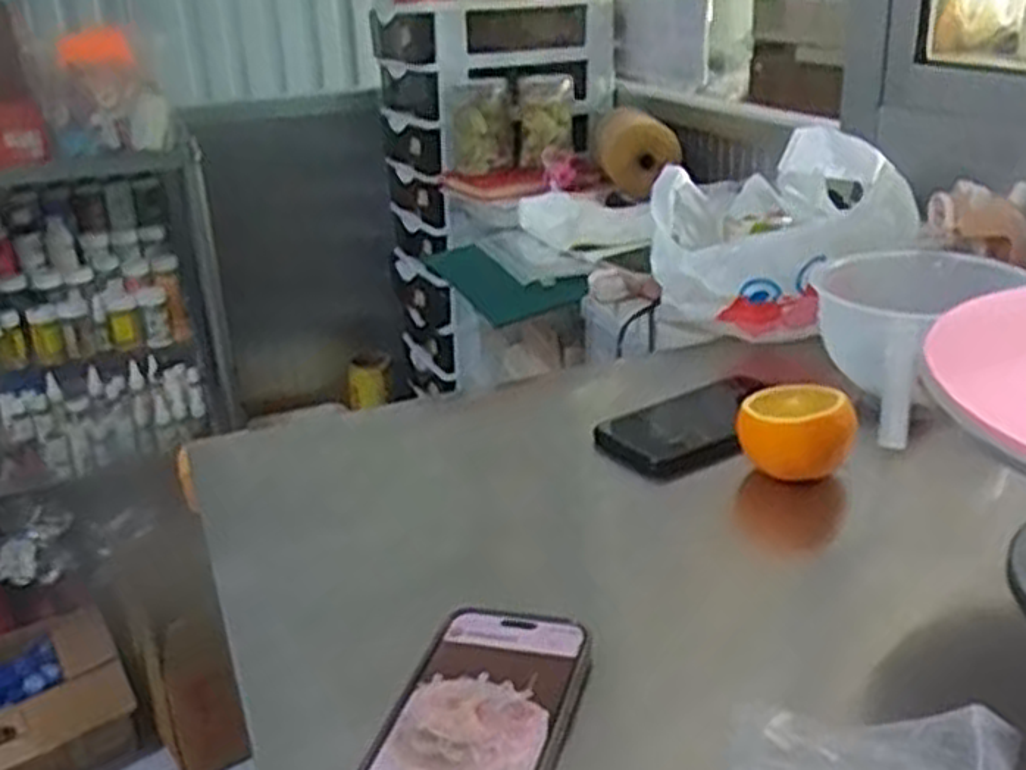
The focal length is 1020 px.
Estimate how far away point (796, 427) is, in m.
0.65
